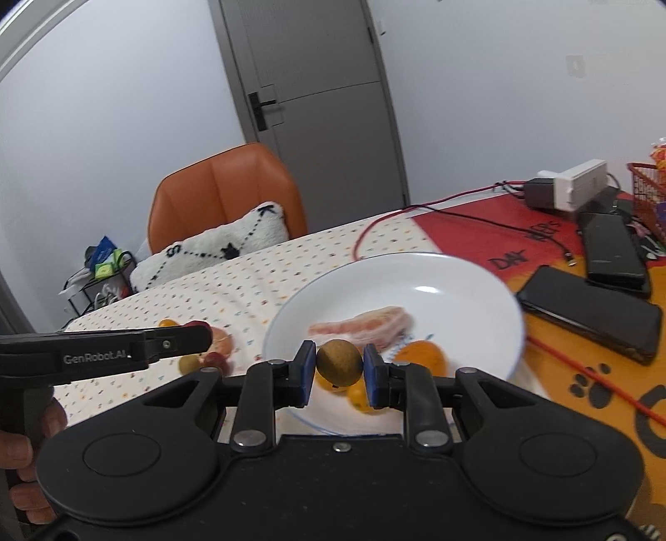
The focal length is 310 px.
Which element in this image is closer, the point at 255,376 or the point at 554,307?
the point at 255,376

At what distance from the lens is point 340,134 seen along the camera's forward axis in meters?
1.694

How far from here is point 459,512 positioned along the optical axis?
3.6 cm

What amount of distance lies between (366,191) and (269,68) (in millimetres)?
967

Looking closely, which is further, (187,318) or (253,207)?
(253,207)

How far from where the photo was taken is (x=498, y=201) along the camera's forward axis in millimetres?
474

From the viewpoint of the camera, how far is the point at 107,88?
1.233 m

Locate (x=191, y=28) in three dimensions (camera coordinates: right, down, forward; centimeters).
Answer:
(-87.2, -142.4, 120.5)

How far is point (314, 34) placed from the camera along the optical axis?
4.502ft

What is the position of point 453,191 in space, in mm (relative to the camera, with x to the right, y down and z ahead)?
(506, -379, 1323)

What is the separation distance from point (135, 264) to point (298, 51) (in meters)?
1.693

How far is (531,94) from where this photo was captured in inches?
24.04

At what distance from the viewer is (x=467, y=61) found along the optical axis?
2.660 feet

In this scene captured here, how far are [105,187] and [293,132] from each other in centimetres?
128.8

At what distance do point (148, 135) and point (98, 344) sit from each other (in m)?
1.934

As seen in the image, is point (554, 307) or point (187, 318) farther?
point (187, 318)

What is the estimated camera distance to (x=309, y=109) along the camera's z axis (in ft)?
5.224

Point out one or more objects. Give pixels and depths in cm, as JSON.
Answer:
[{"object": "pomelo segment", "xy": [362, 327], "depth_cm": 25.5}, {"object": "red fruit", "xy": [217, 357], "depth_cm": 27.2}, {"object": "plate", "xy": [458, 283], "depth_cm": 27.4}, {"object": "brown round fruit", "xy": [339, 364], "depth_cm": 12.6}]
